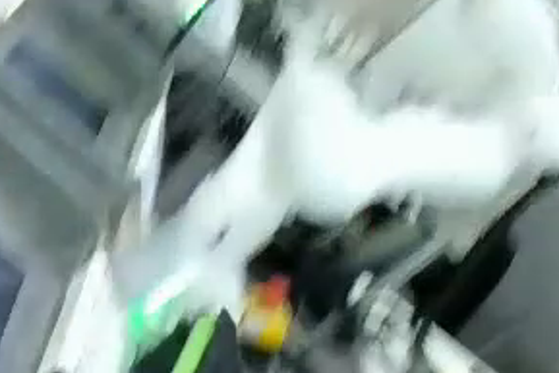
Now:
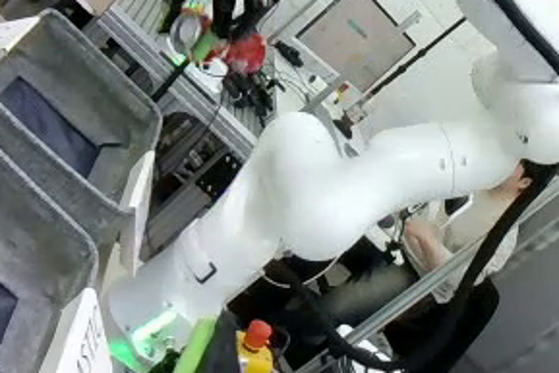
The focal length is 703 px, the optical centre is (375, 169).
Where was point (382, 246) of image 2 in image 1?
[395, 200]
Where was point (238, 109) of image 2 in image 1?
[251, 60]
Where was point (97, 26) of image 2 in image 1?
out of view
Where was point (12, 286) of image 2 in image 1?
[18, 263]
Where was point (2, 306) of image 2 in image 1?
[9, 283]
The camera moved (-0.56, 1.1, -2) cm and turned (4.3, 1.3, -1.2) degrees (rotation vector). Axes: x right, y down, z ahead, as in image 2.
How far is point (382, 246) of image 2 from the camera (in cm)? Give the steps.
Match in image 1: (395, 200)
Lens distortion: small
Corrected for the turn = (395, 200) rotated by (-4.3, -1.3, 1.2) degrees = (378, 253)
Disparity in y = 253 − 246 = 7 px, too small to triangulate
Depth ≈ 231.4 cm
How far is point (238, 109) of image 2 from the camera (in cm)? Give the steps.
Match in image 1: (251, 60)
Lens distortion: small
Corrected for the turn = (251, 60) rotated by (-4.3, -1.3, 1.2) degrees = (237, 110)
Disparity in x = 237 − 238 = -1 px, too small to triangulate
Depth ≈ 209.6 cm
